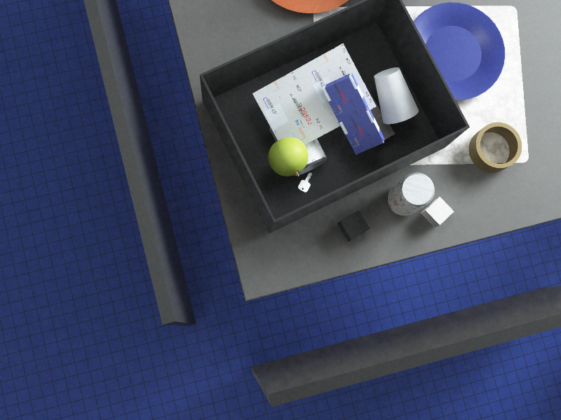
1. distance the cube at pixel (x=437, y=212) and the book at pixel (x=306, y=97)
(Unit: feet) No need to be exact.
1 foot
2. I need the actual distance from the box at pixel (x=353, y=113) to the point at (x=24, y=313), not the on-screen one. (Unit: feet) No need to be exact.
4 feet
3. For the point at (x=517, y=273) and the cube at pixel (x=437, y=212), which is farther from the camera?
the point at (x=517, y=273)
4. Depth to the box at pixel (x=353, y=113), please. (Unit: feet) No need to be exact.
5 feet
